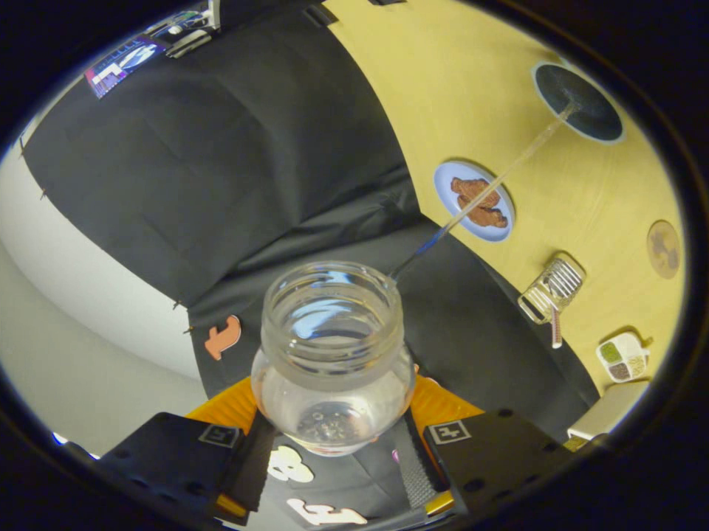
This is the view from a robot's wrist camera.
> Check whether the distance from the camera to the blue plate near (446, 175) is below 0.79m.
yes
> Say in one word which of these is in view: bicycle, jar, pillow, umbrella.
Jar
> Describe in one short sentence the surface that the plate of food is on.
The plate of food is on a pale yellow tabletop.
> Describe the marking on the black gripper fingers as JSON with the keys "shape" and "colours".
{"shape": "square", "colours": ["black", "white"]}
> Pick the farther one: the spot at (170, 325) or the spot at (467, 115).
spot at (170, 325)
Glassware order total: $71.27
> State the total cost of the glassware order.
$71.27
